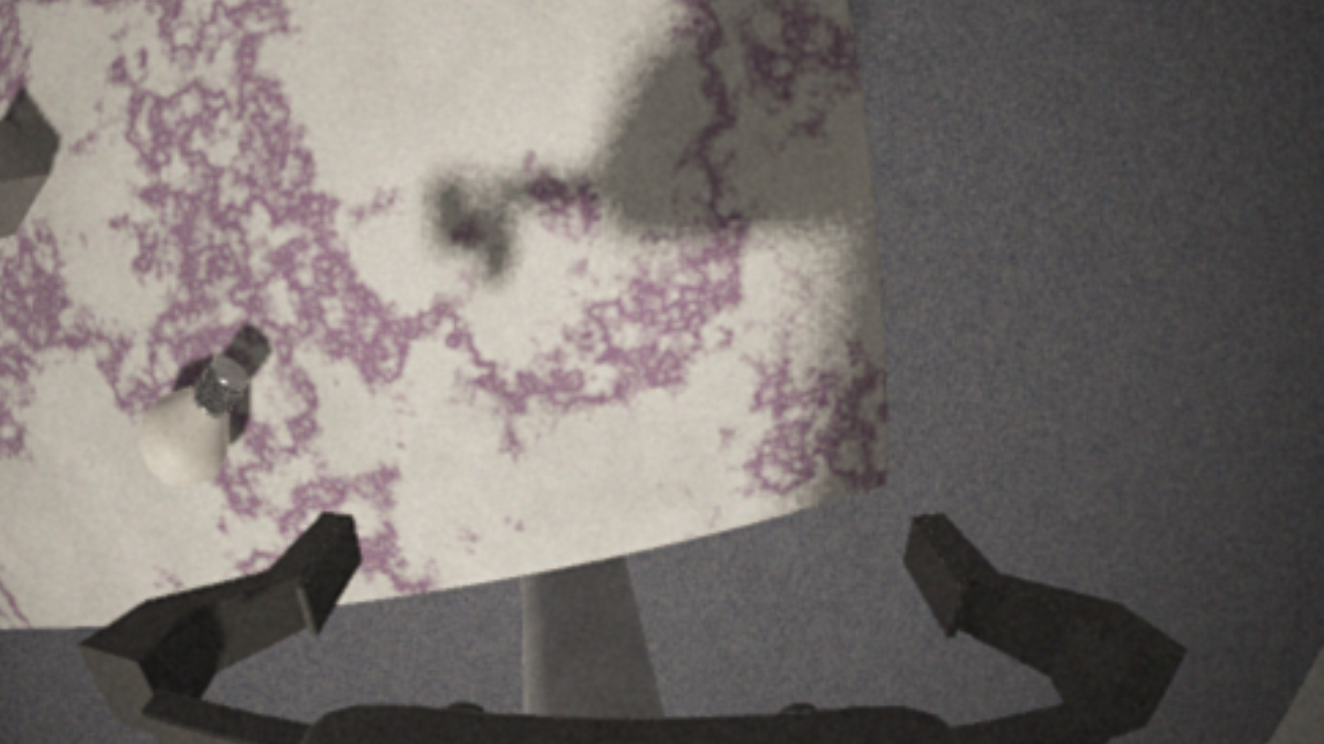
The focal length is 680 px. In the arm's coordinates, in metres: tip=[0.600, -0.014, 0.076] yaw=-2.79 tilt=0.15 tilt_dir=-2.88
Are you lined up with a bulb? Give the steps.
Bulb: pixel (192, 425)
Going straight down, the gripper lands at: (586, 370)
Offset right in the picture ~ -0.123 m
Offset up in the picture ~ -0.004 m
Picture right, in the arm's axes = (cos(yaw), sin(yaw)) = (cos(-2.79), sin(-2.79)) = (-0.939, -0.344)
Picture up, in the arm's axes = (-sin(yaw), cos(yaw)) = (0.344, -0.939)
Move = offset right * picture right + offset up * picture up = -0.123 * (-0.939, -0.344) + (-0.004) * (0.344, -0.939) = (0.114, 0.046) m
Goal = tip + move = (0.600, -0.014) + (0.114, 0.046) = (0.714, 0.032) m
Distance to move = sqrt(0.114**2 + 0.046**2) = 0.123 m
Lined up (within 0.02 m)? 0.123 >= 0.02, so no
